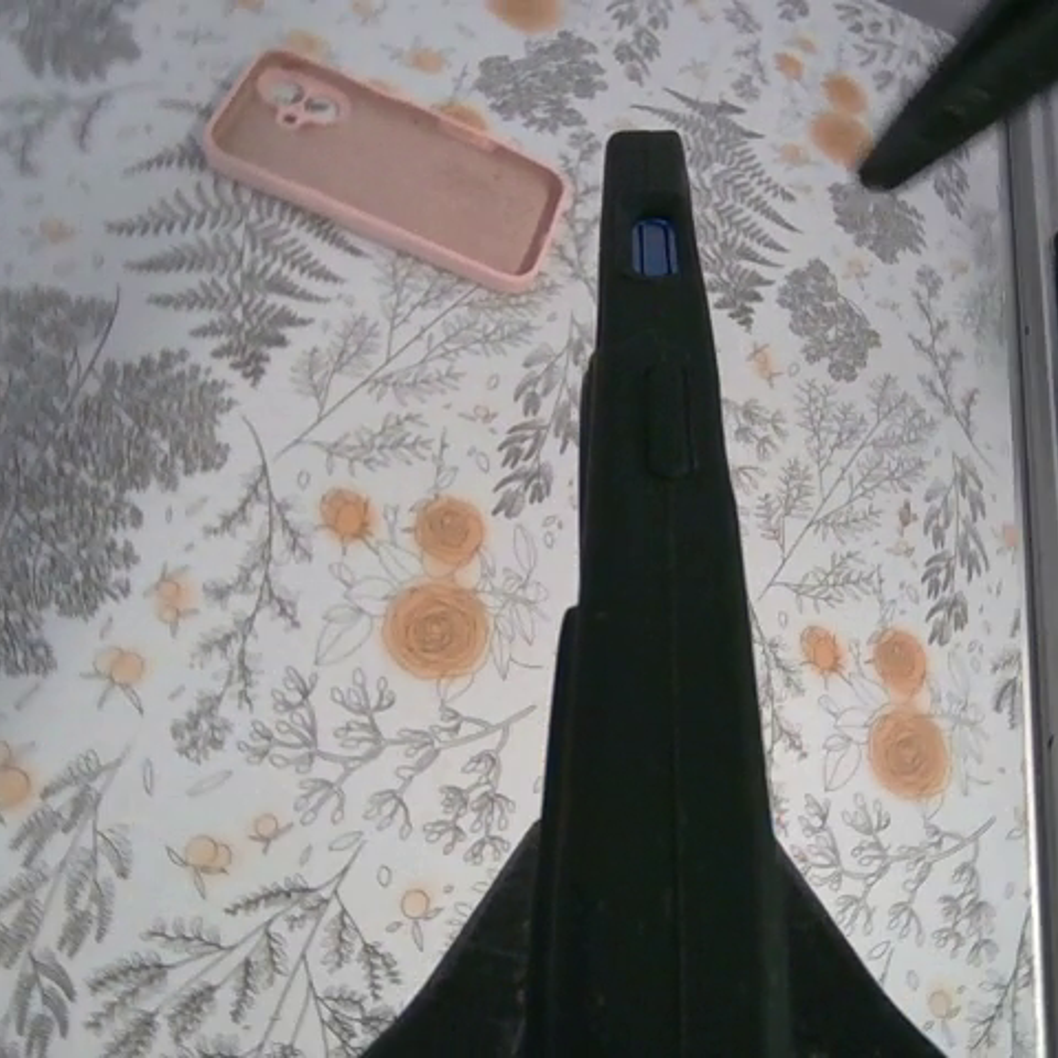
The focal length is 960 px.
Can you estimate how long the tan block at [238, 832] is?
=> I can't tell, because I don't see any tan block.
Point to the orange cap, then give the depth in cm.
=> I don't see any orange cap in this image.
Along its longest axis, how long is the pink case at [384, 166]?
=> 15.6 centimetres.
